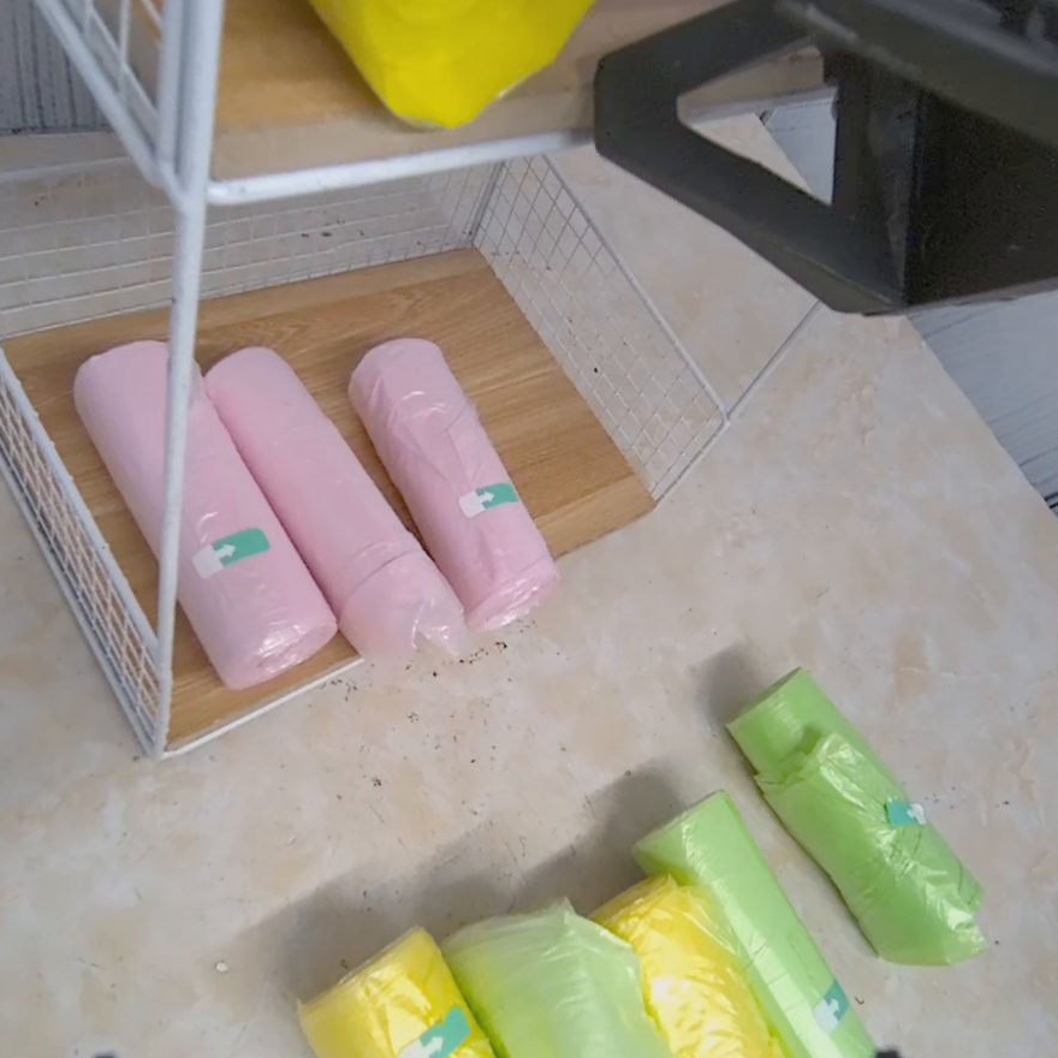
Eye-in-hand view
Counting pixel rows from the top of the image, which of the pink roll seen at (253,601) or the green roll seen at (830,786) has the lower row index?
The pink roll.

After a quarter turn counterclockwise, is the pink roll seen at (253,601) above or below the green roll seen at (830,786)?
Below.

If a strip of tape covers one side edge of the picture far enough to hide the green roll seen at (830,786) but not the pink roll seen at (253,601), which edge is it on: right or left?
Right.

